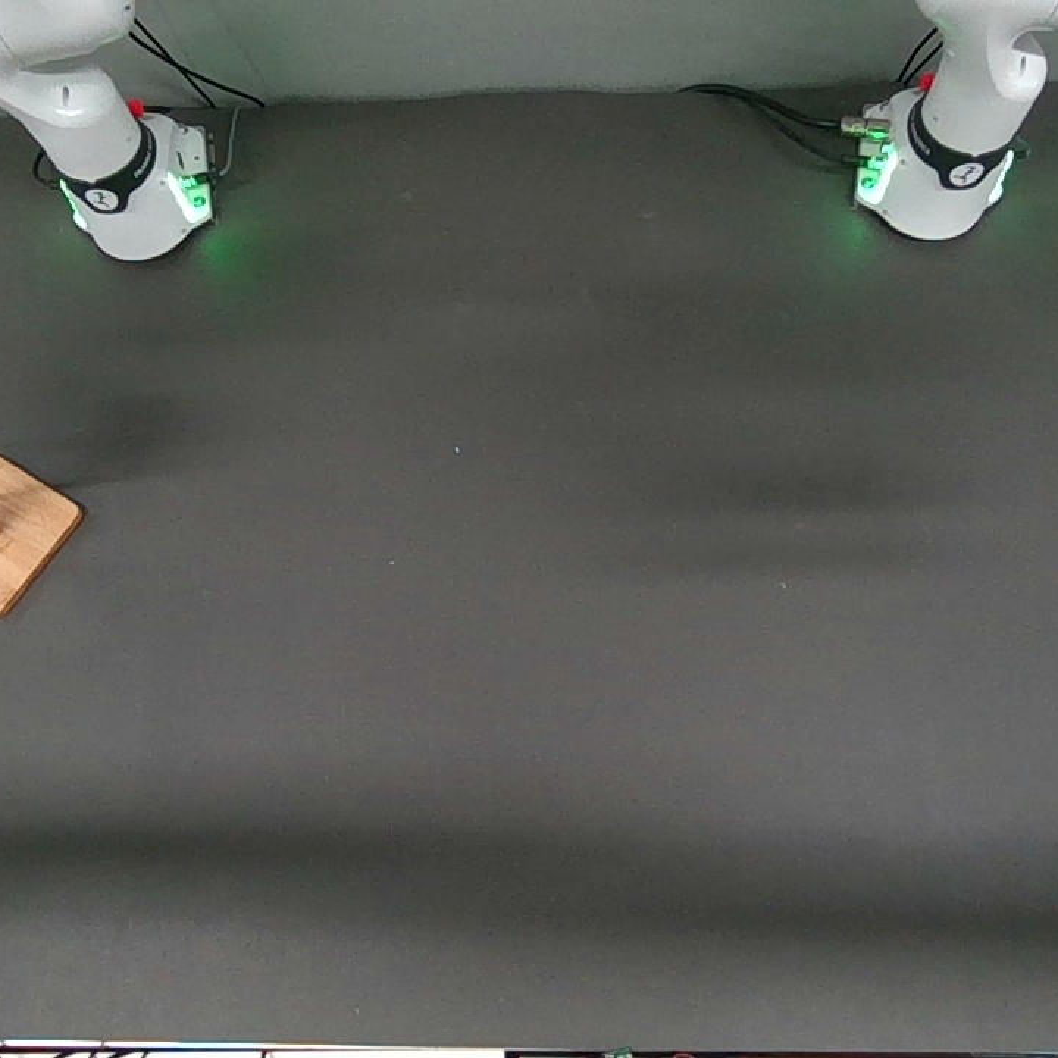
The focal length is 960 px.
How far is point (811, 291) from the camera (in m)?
1.206
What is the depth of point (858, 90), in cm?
131.4
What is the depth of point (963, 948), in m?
0.938
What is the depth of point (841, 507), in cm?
110.7
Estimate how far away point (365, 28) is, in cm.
125.2
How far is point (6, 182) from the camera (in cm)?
132.1
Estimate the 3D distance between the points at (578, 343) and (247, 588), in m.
0.498
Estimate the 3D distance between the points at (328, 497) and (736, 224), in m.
0.634
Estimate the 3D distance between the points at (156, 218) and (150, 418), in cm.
26.2
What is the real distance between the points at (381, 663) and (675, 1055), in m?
0.490
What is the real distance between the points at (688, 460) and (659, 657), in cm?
24.1
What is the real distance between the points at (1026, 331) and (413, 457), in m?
0.763
